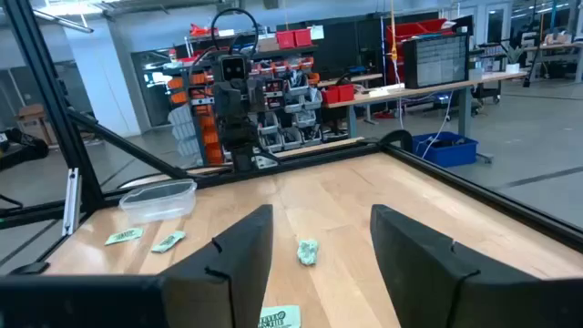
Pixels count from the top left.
The range from the camera to the surface at (422, 67) is 2.29 metres.
Seen from the camera, the surface at (416, 69) lies further off than the surface at (286, 271) by about 1.91 metres.
The surface at (530, 102) lies at a distance from the surface at (496, 16) of about 1.43 metres.
The scene depth at the surface at (496, 16) is 4.49 metres.
